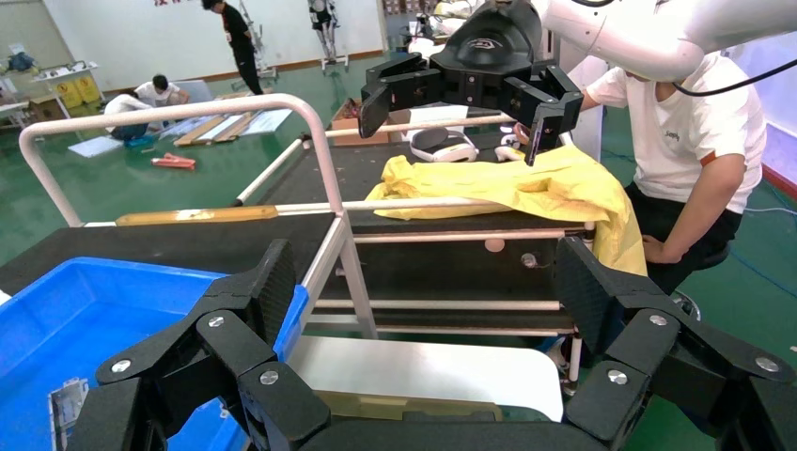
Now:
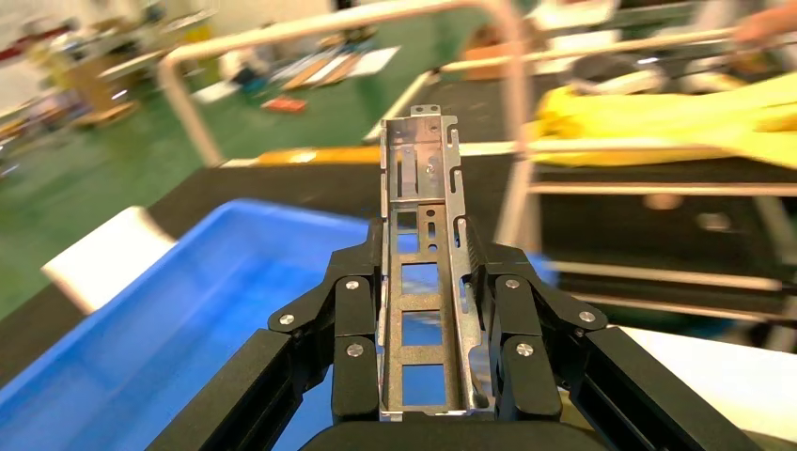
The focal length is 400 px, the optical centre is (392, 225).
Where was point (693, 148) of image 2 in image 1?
[481, 203]
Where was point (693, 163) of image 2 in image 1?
[484, 214]
